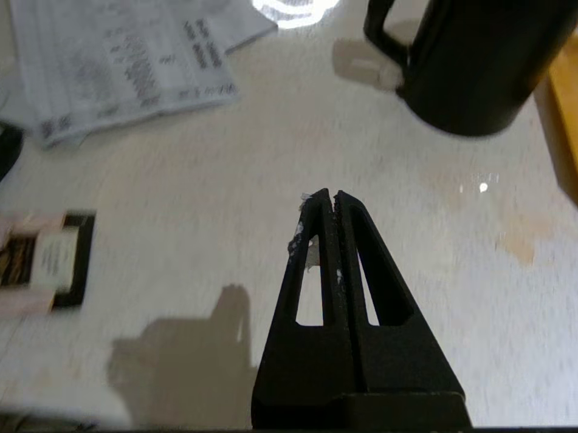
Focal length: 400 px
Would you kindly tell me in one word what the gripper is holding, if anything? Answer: Nothing
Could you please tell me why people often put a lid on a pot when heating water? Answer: A lid keeps heat in, so the water boils sooner.
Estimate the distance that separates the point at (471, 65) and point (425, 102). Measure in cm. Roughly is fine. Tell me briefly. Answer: Estimated: 7 cm.
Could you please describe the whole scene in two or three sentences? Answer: A black gripper with its fingers together points out over a pale, slightly stained surface. A dark mug stands at the upper right beside a yellow-orange edge, and printed papers lie at the upper left. Part of a small pink and black item with a pale label is visible at the left.
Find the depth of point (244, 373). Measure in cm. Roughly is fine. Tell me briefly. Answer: 30 cm.
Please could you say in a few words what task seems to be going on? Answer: Unclear; perhaps reaching over a tabletop
